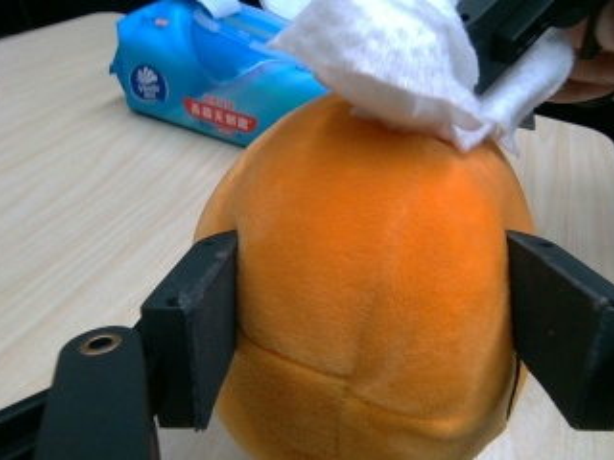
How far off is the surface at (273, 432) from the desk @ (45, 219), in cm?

22.5 cm

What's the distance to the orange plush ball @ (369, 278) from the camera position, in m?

0.073 m

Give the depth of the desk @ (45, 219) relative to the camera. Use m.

0.249 m

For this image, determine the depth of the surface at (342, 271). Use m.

0.075 m

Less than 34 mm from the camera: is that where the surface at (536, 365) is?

No

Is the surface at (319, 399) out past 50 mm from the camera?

Yes

